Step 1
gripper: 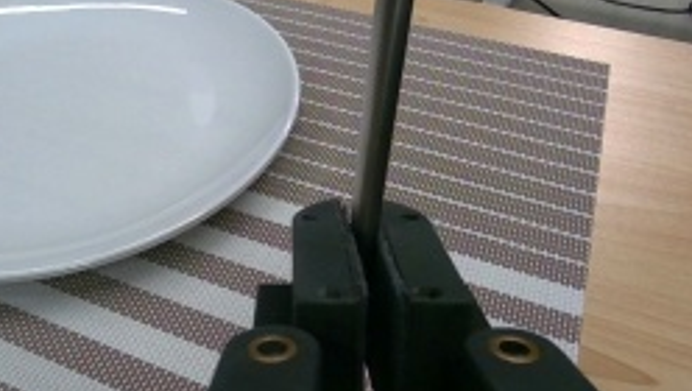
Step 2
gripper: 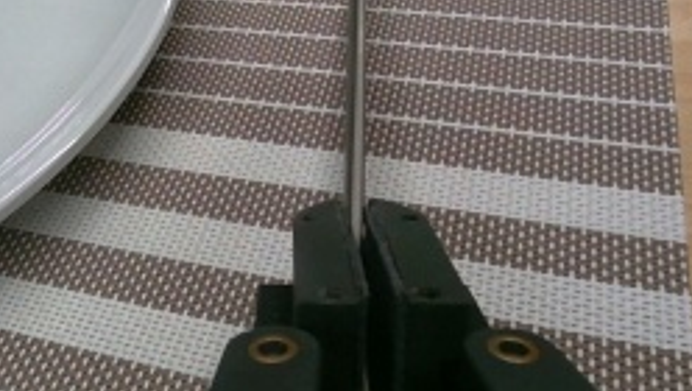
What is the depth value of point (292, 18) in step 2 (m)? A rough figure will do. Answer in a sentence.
The depth of point (292, 18) in step 2 is 0.17 m.
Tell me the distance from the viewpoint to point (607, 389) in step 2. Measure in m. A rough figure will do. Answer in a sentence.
The distance from the camera to point (607, 389) in step 2 is 0.11 m.
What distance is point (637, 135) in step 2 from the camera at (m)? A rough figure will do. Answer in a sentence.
Point (637, 135) in step 2 lies at roughly 0.14 m from the camera.
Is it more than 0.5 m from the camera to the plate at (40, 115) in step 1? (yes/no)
No.
